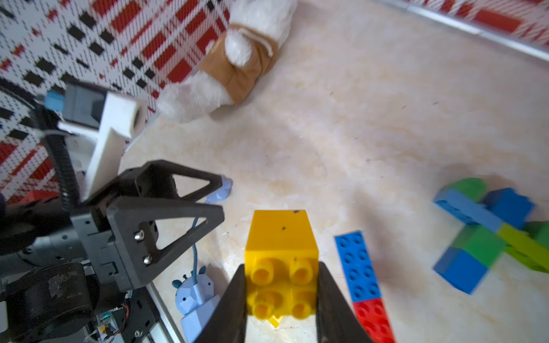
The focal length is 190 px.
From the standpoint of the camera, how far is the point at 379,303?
200 millimetres

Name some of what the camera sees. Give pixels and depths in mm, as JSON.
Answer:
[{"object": "yellow lego brick", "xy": [281, 237], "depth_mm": 89}]

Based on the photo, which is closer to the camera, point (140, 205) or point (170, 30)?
point (140, 205)

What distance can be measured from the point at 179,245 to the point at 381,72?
0.42 m

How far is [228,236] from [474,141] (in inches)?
16.92

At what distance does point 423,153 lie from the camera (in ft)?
1.02

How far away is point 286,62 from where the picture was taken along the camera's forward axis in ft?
1.39

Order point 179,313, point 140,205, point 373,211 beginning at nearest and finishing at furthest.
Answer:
point 140,205, point 373,211, point 179,313

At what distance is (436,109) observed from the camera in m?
0.33

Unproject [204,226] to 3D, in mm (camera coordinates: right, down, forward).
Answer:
(-62, 47, 167)

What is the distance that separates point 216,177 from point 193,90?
17.5cm

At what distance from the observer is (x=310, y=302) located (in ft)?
0.27

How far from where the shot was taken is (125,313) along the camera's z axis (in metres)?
0.34

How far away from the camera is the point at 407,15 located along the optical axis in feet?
1.26

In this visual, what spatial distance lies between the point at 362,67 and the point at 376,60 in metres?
0.03

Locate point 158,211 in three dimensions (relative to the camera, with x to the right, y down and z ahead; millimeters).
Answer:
(-89, 30, 144)

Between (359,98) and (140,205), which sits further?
(359,98)

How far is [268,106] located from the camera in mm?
405
